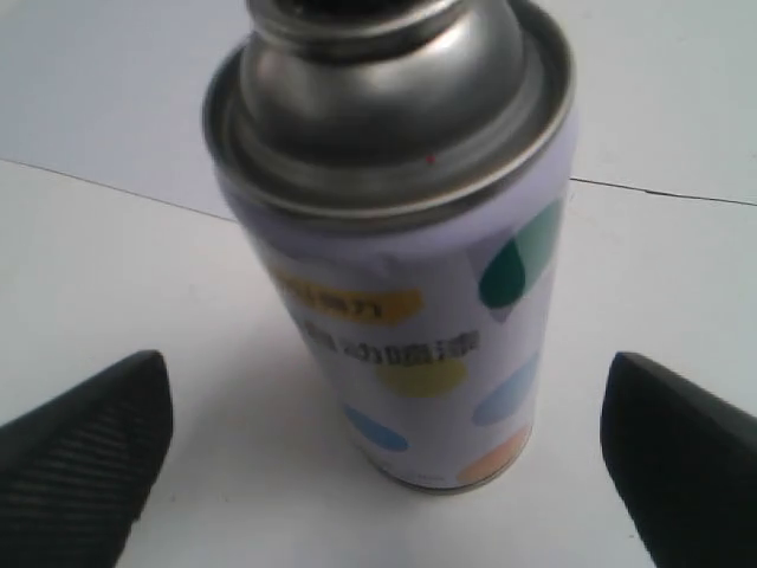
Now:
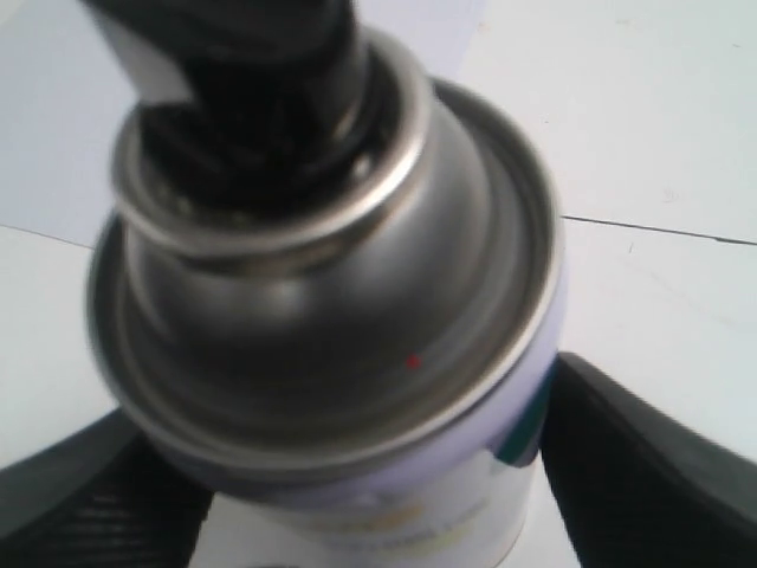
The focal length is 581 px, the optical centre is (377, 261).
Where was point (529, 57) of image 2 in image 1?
hidden
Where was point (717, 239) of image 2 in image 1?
[646, 191]
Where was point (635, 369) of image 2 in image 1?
[565, 291]
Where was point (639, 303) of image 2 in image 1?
[574, 239]
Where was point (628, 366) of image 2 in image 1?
[560, 288]
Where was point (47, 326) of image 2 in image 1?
[53, 243]
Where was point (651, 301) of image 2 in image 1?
[584, 238]
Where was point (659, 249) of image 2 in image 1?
[596, 197]
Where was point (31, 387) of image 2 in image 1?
[34, 292]
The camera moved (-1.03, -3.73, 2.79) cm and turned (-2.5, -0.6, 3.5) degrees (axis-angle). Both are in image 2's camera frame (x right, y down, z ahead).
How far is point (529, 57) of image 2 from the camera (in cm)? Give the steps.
Match in image 1: hidden, so can't triangulate
Depth by eye ≈ 27.4 cm
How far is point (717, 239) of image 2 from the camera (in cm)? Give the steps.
Match in image 1: (646, 191)
Lens distortion: small
Without the rotation = (646, 191) rotated by (2.5, 0.6, -3.5) degrees = (650, 148)
Disparity in y = 148 - 239 = -91 px
Pixels from centre = 148 - 261 = -113 px
Depth = (focal length · move down - pixels from centre · move ahead) / disparity = (581 · (-3.73) - (-113) · 2.79) / (-91) = (-2167.13 - (-315.27)) / (-91) = -1851.86 / (-91) = 20.4 cm
